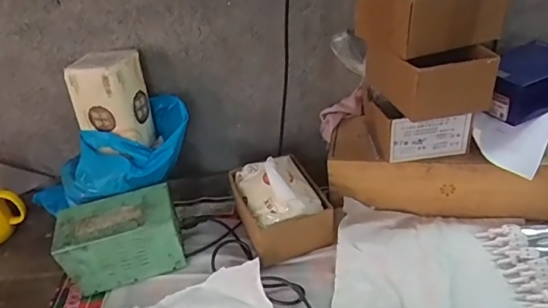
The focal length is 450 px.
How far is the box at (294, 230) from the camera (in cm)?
66.9
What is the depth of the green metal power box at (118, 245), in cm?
64.6
